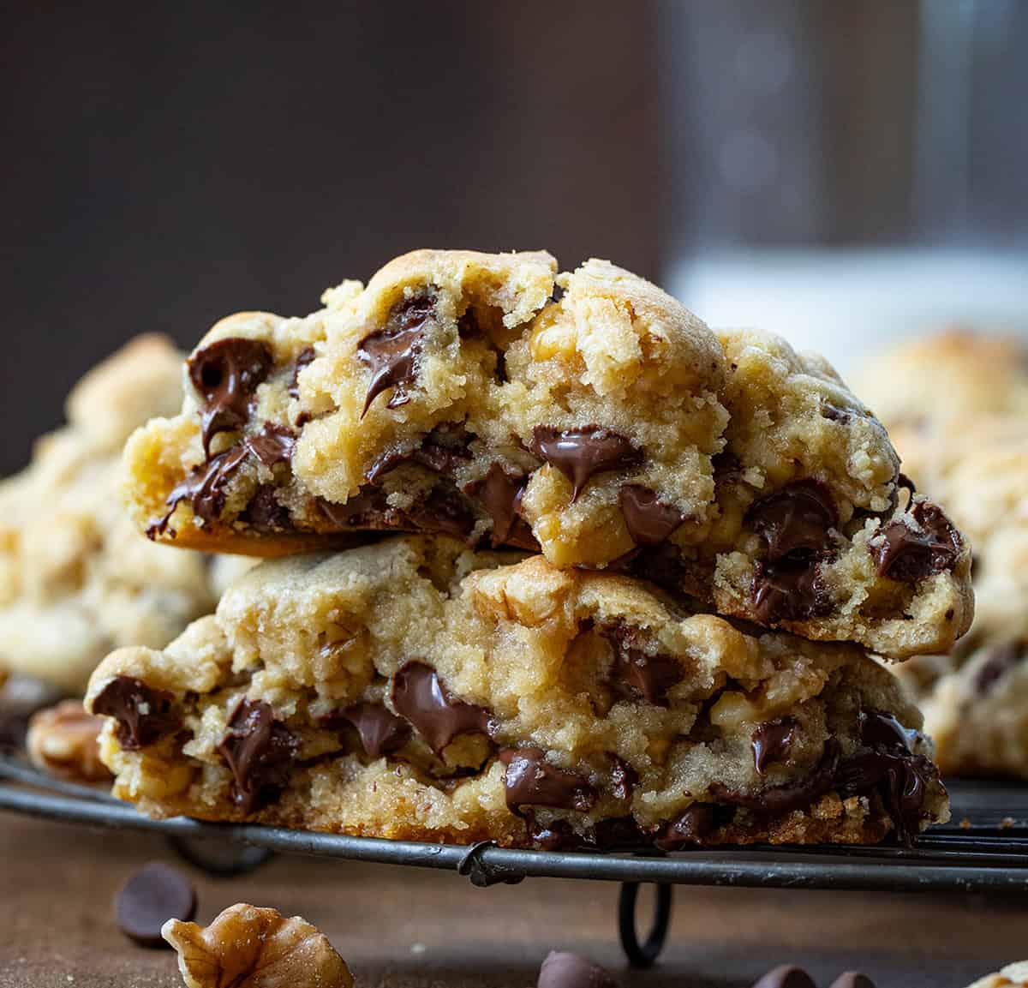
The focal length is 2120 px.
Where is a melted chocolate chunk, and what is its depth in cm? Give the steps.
Location: (396, 353)
Opposite edges: (361, 416), (418, 298)
Apparent size = sqrt((418 - 361)^2 + (416 - 298)^2) = 131 px
True size: about 1.4 cm
Distance = focal length * true size / apparent size = 2120 * 1.4 / 131 = 22.7 cm
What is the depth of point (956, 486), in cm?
33.6
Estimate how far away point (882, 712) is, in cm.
23.9
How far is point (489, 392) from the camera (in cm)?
23.2
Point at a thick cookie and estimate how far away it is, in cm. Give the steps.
Location: (505, 709)
Opposite edges: (92, 679), (930, 746)
Apparent size = sqrt((930 - 92)^2 + (746 - 679)^2) = 841 px
True size: about 9.4 cm
Distance = focal length * true size / apparent size = 2120 * 9.4 / 841 = 23.7 cm
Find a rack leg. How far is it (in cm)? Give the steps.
Location: (656, 930)
Opposite edges: (638, 883), (642, 967)
Apparent size = sqrt((642 - 638)^2 + (967 - 883)^2) = 84 px
True size: about 1.0 cm
Distance = focal length * true size / apparent size = 2120 * 1.0 / 84 = 25.2 cm
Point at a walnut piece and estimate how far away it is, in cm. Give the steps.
Location: (67, 742)
Opposite edges: (39, 710), (99, 781)
Apparent size = sqrt((99 - 39)^2 + (781 - 710)^2) = 93 px
True size: about 1.3 cm
Distance = focal length * true size / apparent size = 2120 * 1.3 / 93 = 29.6 cm
